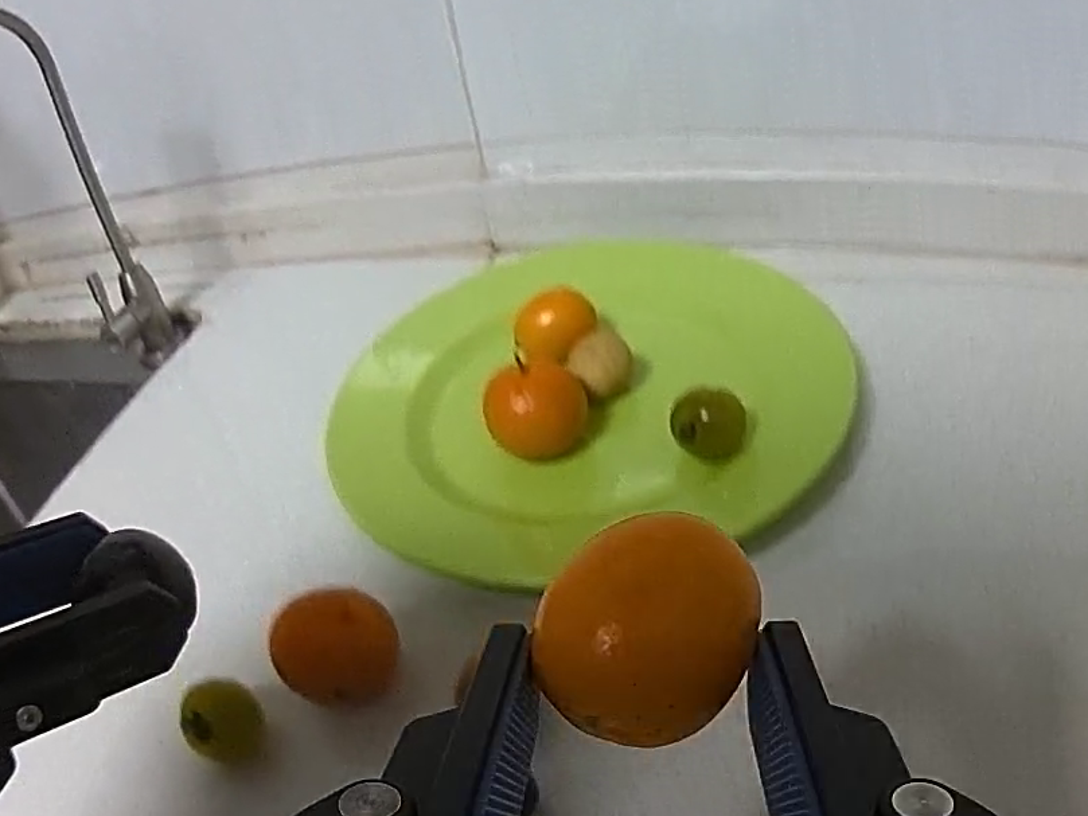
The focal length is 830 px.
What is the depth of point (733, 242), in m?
0.444
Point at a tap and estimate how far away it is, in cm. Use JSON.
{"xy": [141, 327], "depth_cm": 45.6}
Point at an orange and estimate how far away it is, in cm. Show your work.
Position in the image: (648, 617)
Edge pixels: (564, 716), (735, 545)
Apparent size = sqrt((735 - 564)^2 + (716 - 545)^2) = 242 px
Actual size: about 3.3 cm
Depth = focal length * actual size / apparent size = 830 * 3.3 / 242 = 11.3 cm
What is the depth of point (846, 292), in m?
0.401
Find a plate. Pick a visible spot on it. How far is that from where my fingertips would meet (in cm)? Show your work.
Where the fingertips would meet: at (649, 652), depth: about 12.9 cm
Plate: at (417, 465), depth: about 32.0 cm
Ahead = object depth - fingertip depth = 32.0 - 12.9 = 19.1 cm
Right of the fingertips: about -9.0 cm
Down from the fingertips: about -2.0 cm
Total distance = sqrt(ahead^2 + right^2 + down^2) = sqrt(19.1^2 + (-9.0)^2 + (-2.0)^2) = 21.2 cm
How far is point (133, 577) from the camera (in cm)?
12.7
